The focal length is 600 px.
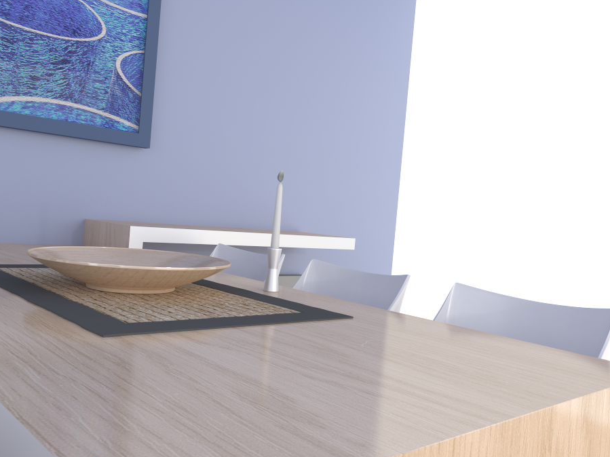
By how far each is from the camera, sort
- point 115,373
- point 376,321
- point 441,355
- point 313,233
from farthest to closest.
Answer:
1. point 313,233
2. point 376,321
3. point 441,355
4. point 115,373

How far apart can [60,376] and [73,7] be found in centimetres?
224

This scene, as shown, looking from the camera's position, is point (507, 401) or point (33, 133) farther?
point (33, 133)

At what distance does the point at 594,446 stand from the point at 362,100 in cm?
318

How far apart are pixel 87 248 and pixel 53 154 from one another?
1.11m

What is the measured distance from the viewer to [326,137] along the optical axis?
12.1ft

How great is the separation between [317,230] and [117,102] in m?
1.46

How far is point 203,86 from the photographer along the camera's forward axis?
122 inches

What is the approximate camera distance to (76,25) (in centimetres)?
258

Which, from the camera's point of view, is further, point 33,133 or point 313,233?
point 313,233

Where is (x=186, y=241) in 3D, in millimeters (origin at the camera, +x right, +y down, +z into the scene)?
(-502, 54, 2560)

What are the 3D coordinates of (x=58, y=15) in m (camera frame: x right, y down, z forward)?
(-1.03, -0.89, 2.52)

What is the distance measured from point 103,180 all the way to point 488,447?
2419 mm

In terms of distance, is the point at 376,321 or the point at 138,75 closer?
the point at 376,321

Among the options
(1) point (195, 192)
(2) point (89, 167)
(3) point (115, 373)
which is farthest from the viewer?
(1) point (195, 192)

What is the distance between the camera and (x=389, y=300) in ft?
6.11

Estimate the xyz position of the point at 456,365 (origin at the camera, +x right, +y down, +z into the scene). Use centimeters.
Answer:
(25, 23, 98)

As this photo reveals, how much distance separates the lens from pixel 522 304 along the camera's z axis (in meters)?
1.58

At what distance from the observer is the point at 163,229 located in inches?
97.9

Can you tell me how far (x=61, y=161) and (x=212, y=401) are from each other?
2226 mm

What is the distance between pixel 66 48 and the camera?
8.38 feet

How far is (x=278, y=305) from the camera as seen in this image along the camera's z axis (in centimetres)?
144

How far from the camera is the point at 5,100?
2.41 metres
